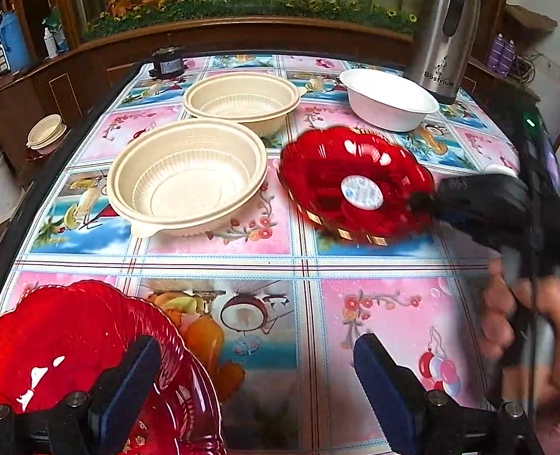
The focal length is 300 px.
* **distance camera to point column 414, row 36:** 465 mm
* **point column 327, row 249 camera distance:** 249 mm
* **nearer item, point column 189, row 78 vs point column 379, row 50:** point column 189, row 78
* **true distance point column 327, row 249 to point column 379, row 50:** 1289 mm
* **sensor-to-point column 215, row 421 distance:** 118 mm
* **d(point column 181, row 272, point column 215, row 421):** 131 mm
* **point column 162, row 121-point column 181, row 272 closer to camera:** point column 181, row 272
